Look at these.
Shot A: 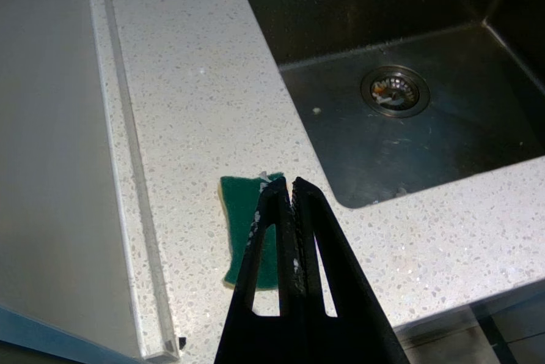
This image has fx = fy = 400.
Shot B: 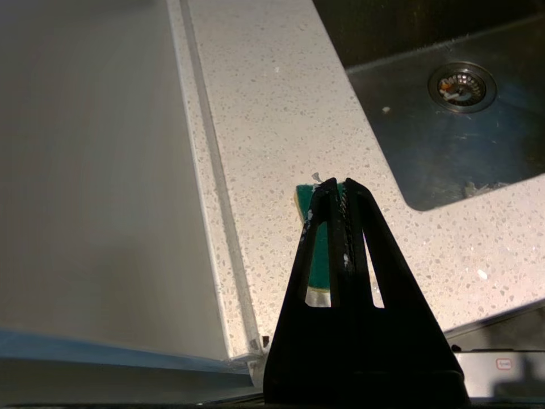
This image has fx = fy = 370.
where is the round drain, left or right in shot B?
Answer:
right
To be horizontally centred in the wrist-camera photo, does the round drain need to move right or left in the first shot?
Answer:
left
